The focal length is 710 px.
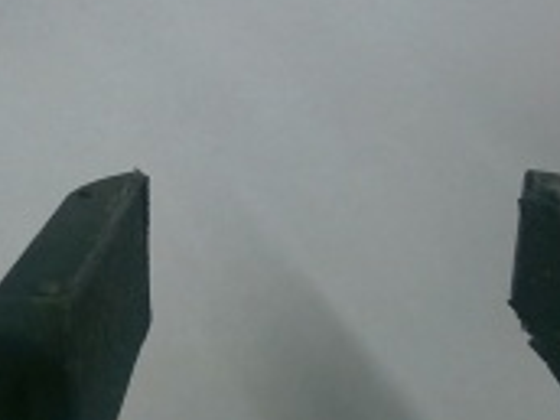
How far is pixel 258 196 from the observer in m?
0.161

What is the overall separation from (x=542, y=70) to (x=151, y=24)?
0.099 m

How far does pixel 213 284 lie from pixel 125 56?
0.220 feet

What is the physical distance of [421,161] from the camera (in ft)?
0.532

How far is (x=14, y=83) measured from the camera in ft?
0.588

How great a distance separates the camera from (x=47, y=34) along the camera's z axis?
185 millimetres

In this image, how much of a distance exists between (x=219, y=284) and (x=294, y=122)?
0.044 metres

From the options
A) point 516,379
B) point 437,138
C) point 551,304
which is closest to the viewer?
point 551,304

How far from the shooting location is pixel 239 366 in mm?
145

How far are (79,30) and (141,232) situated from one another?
10.6 centimetres

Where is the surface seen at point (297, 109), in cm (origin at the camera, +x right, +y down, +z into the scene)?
(0.4, -2.4, 17.0)

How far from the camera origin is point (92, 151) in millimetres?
169

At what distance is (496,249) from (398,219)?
21 mm

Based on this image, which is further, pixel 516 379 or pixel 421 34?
pixel 421 34

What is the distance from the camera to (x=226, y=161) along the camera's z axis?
0.165 metres

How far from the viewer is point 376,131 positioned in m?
0.166

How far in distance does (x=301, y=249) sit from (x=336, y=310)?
1.6 centimetres

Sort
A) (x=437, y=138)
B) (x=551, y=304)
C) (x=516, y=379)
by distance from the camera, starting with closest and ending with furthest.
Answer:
1. (x=551, y=304)
2. (x=516, y=379)
3. (x=437, y=138)

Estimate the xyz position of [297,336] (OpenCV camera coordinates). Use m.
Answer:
(0.004, 0.026, 0.147)

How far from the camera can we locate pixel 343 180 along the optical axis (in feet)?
0.529

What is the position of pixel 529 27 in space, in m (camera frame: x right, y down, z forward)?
(0.062, -0.046, 0.176)

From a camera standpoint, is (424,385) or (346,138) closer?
(424,385)
